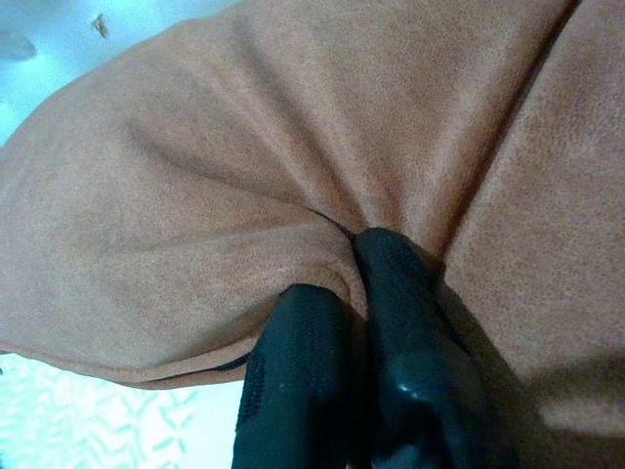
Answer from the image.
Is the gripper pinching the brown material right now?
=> Yes, the brown material is bunched up between the two black fingers.
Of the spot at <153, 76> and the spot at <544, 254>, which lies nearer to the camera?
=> The spot at <544, 254>.
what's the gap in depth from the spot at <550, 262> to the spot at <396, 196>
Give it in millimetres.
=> ~20 mm.
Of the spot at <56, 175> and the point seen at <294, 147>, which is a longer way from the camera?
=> The spot at <56, 175>.
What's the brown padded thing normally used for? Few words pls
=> Sitting or leaning on, as a cushion
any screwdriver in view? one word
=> No
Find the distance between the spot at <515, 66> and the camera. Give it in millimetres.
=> ~88 mm.
